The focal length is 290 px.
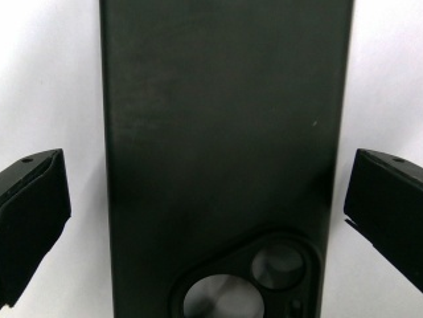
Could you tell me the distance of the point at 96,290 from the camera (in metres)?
0.12

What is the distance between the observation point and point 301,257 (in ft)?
0.30

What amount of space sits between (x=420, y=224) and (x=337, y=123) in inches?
1.31

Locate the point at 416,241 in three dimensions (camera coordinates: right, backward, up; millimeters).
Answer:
(48, -70, -19)

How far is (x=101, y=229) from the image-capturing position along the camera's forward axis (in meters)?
0.11

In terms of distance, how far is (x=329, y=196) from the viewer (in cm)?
9.0

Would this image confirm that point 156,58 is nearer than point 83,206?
Yes

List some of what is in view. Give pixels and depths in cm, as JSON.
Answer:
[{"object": "black phone", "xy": [220, 133], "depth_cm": 8.4}]

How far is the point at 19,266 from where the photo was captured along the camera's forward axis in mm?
63

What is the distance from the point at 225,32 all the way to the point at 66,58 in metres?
0.06

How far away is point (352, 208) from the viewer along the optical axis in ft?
0.29

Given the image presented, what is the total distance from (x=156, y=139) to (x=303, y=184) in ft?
0.15

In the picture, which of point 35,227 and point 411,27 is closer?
point 35,227

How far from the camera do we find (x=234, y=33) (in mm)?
79

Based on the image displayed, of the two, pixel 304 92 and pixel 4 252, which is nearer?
pixel 4 252

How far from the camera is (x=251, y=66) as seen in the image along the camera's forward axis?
8.1 cm

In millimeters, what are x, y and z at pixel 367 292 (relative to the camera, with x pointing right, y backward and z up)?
(62, -119, -53)

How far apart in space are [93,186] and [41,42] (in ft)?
0.18
